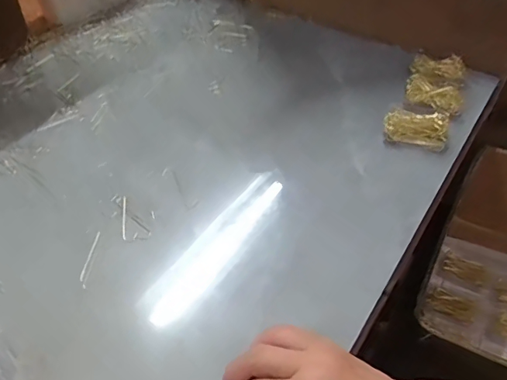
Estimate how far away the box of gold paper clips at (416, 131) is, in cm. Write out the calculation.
Endpoints: (383, 122), (448, 133)
True span ≈ 7.8 cm
Span in pixels = √((448 - 383)² + (133 - 122)²) = 66 px
Focal length ≈ 470 px
Depth = focal length × true span / span in pixels = 470 × 7.8 / 66 = 55.5 cm
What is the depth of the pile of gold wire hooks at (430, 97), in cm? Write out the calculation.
Endpoints: (406, 85), (462, 103)
True span ≈ 7.6 cm
Span in pixels = √((462 - 406)² + (103 - 85)²) = 59 px
Depth = focal length × true span / span in pixels = 470 × 7.6 / 59 = 60.5 cm
